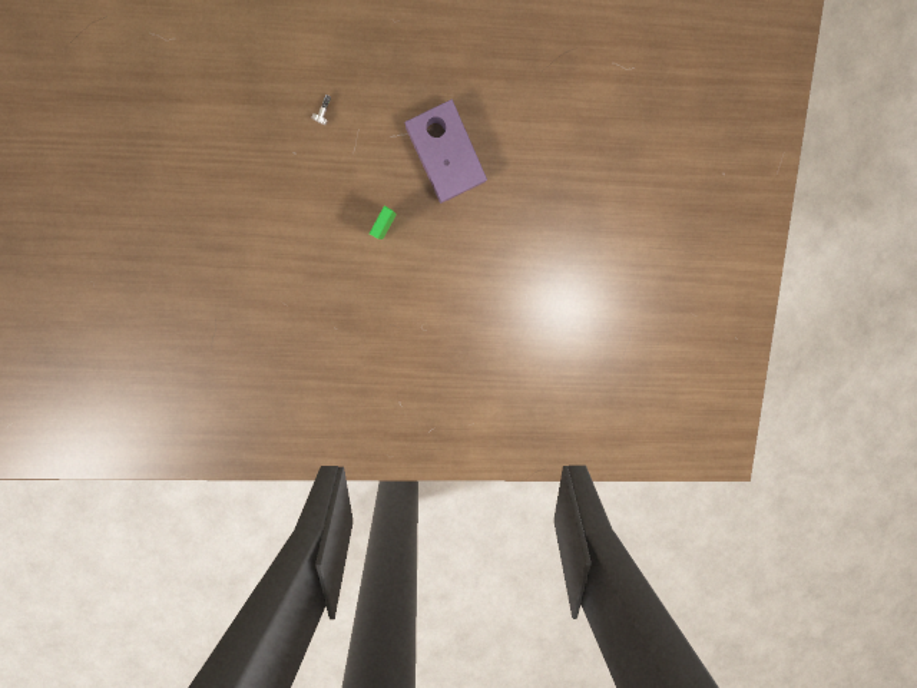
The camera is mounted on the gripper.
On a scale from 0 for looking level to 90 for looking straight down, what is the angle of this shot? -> 78°
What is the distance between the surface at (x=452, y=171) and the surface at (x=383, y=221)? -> 7.3cm
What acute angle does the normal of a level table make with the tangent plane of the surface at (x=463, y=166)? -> 90°
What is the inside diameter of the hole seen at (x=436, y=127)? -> 1.5cm
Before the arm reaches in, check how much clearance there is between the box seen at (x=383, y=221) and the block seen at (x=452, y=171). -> 3.7cm
